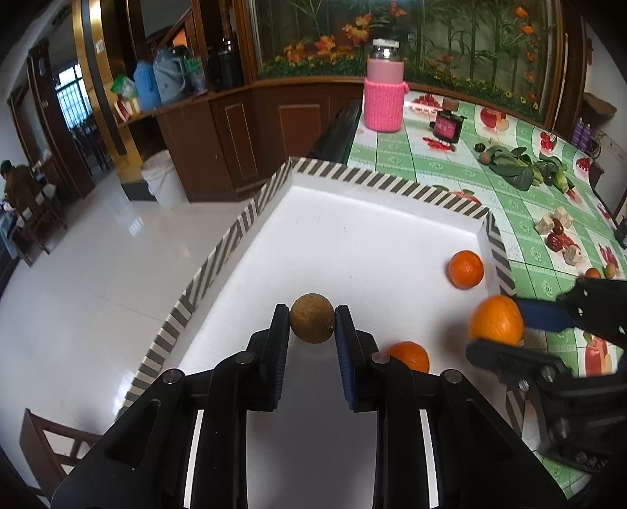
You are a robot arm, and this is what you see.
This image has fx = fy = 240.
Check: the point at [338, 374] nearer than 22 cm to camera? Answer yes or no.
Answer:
yes
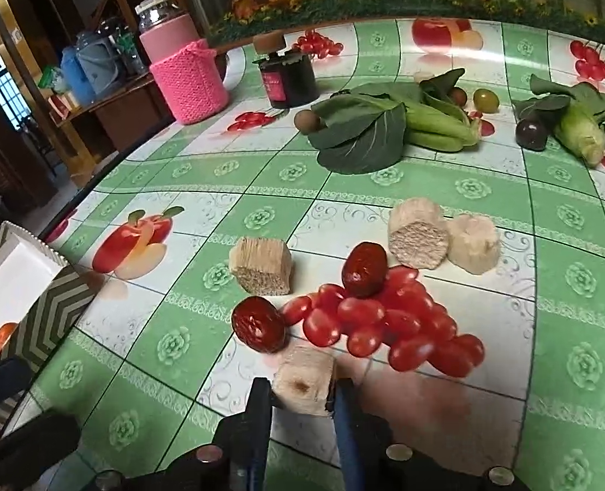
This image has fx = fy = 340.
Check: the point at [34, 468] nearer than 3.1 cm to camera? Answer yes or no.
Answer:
no
